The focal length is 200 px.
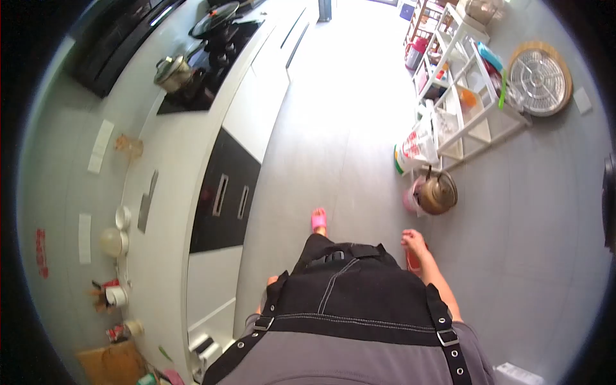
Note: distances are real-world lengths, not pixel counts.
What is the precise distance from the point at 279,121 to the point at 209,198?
825 mm

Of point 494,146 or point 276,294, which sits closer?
point 276,294

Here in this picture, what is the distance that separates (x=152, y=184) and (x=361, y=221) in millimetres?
1343

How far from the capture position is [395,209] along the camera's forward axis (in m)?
1.429

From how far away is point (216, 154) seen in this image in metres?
0.929

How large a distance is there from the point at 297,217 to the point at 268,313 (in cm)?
114.0

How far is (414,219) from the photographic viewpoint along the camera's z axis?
1414 millimetres

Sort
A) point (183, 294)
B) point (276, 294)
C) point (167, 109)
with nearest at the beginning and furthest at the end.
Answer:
point (276, 294), point (183, 294), point (167, 109)

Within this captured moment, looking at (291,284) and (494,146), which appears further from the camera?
(494,146)

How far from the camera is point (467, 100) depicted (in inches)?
29.63

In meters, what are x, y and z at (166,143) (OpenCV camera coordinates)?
(-0.702, -0.275, 0.682)

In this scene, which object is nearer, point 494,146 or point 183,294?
point 183,294

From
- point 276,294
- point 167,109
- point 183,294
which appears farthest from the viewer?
point 167,109

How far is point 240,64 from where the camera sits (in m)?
0.733

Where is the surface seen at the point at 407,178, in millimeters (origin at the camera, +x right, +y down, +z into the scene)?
(707, -187, 1429)

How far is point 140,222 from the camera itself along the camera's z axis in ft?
2.163

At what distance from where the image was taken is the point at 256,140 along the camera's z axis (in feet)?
4.363

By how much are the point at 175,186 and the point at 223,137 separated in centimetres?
36.3

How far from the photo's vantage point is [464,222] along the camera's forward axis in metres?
1.021

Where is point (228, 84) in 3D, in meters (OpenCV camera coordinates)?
(-0.408, -0.538, 0.715)

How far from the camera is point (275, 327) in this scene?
21.6 centimetres

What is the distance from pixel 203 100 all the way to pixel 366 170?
1.189m

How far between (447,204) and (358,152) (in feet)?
2.552
